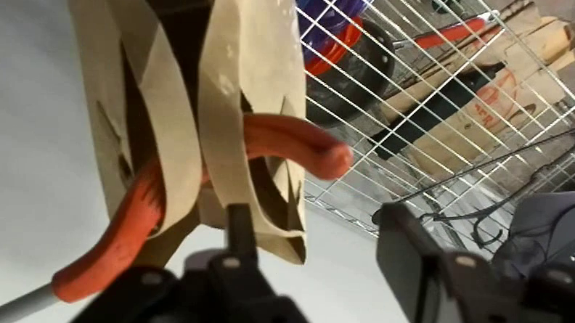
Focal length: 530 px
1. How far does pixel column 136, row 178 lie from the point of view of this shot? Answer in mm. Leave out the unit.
201
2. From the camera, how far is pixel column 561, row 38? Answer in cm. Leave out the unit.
123.5
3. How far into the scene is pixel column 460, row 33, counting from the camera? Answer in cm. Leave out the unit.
110.6
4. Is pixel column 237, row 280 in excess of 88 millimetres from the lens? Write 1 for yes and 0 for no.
1
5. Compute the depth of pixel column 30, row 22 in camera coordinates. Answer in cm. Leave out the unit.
101.8
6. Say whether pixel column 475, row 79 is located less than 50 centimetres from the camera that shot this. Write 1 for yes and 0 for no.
0
